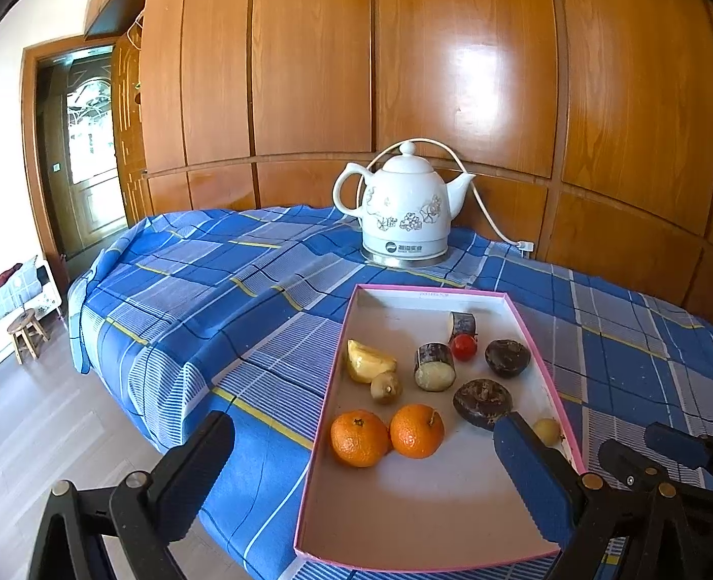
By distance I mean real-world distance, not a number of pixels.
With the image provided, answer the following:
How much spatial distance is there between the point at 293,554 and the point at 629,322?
538 millimetres

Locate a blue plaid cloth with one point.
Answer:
(244, 297)

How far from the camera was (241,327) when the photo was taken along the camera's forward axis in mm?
326

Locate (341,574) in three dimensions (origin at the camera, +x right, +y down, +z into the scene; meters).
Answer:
(-0.011, 0.174, 0.133)

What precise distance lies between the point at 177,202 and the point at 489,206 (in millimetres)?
1127

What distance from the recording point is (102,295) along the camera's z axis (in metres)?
0.460

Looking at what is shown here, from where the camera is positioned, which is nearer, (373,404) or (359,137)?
(373,404)

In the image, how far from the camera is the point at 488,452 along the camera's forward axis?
0.199 meters

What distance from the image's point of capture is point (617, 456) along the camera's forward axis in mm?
109

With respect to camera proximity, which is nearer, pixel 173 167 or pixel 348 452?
pixel 348 452

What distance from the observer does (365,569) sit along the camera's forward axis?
0.112 metres

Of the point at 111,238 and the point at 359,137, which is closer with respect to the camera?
the point at 359,137

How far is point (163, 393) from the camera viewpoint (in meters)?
0.265

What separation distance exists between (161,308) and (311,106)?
0.573 m

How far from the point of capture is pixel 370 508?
0.167 m

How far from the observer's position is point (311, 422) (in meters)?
0.233

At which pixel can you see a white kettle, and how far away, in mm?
(404, 211), 456 mm

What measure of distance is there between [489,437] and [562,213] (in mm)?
501

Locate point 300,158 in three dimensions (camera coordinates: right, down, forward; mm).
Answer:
(-144, -341, 751)

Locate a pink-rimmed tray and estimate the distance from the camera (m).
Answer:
[333,384], 0.246 m
